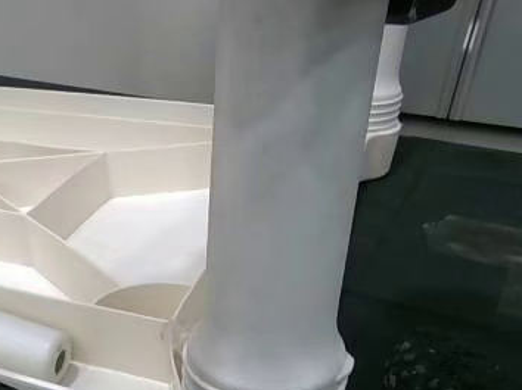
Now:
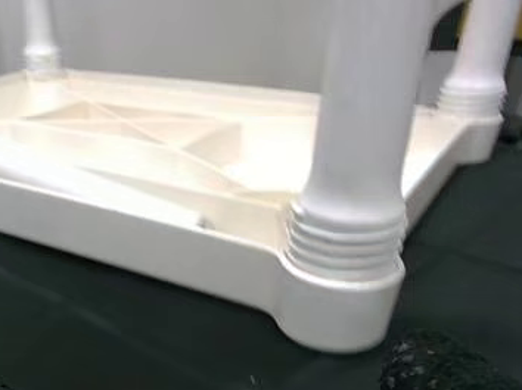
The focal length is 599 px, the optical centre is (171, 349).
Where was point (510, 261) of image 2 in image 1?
[411, 297]
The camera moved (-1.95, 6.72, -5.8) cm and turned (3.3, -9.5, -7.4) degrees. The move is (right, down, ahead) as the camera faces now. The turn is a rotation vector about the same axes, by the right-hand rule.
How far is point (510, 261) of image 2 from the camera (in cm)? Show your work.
Same point in image 1: (411, 297)
Lens distortion: small
With the camera's turn undone = (411, 297) rotated by (-3.3, 9.5, 7.4) degrees = (538, 369)
Parallax in y = 369 − 261 = 108 px
Pixels from centre = 369 − 349 = 20 px
Depth = (focal length × move down − pixels from centre × move ahead) / parallax = (599 × 6.72 − 20 × (-5.8)) / 108 = (4025.28 − (-116)) / 108 = 4141.28 / 108 = 38.3 cm
